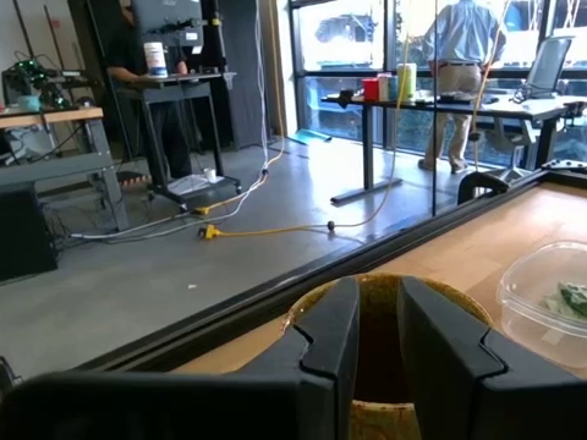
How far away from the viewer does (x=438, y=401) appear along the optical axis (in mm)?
69

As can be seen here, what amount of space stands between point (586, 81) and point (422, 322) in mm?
3091

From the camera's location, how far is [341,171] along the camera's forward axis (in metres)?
3.276

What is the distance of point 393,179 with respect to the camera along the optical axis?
2950 millimetres

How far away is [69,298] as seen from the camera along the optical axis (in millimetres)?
1929

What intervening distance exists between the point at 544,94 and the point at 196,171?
2490 millimetres

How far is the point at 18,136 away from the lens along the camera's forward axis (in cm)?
264.1

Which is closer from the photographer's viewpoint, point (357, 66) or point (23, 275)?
point (23, 275)

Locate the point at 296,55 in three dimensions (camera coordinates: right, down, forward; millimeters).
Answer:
(40, -1710, 4138)

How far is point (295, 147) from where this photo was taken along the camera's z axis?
4186mm

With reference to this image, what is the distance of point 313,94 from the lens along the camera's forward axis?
419.2cm

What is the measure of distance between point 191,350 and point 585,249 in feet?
1.269

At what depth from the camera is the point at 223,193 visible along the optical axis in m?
2.926

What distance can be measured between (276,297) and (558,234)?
384 mm

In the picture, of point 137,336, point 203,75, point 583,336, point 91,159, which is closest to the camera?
point 583,336

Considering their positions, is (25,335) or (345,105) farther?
(345,105)

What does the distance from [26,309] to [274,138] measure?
9.687 feet

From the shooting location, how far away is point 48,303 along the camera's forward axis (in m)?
1.918

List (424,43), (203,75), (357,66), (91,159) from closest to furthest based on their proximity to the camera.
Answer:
(91,159) → (203,75) → (424,43) → (357,66)

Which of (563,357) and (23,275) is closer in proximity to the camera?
(563,357)

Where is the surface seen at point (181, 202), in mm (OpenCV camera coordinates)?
(-746, -119, 2756)

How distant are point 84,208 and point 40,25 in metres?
1.801

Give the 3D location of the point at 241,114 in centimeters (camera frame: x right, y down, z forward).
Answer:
(-49.5, -103.0, 392.9)
